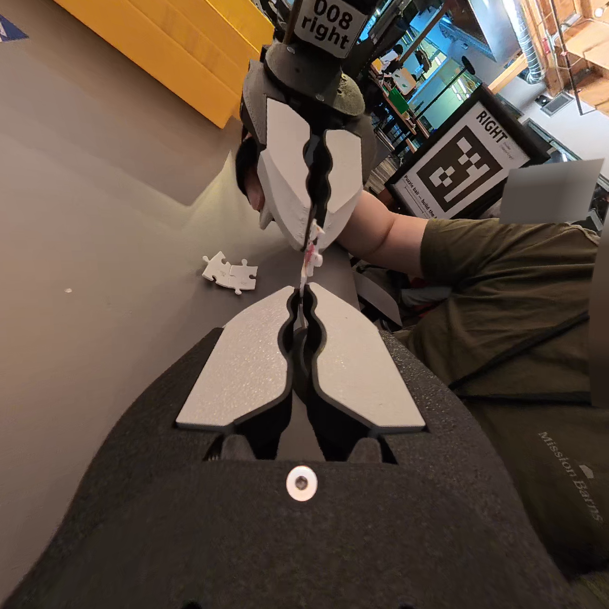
<question>When you look at this photo, can you tell me which of the two, the spot at pixel (161, 222) or the spot at pixel (366, 61), is positioned farther away from the camera that took it?</question>
<answer>The spot at pixel (366, 61).</answer>
<question>How far does the spot at pixel (479, 5) lie from the point of view of this shot? A rough figure will do.</question>
<answer>Around 4.48 meters.</answer>
<question>Please identify which of the spot at pixel (567, 34) and the spot at pixel (305, 71) is nearest the camera.</question>
<answer>The spot at pixel (305, 71).</answer>
<question>Judging from the image, how far is the spot at pixel (161, 222) from the spot at pixel (567, 34)? A rough figure will do.</question>
<answer>Around 7.61 meters.</answer>
<question>How far from the camera would you say the spot at pixel (491, 150) is? A rough figure will do.</question>
<answer>Around 0.63 meters.</answer>
<question>How much distance separates the camera from the spot at pixel (481, 301)? A rough figure will do.</question>
<answer>Around 0.37 meters.</answer>
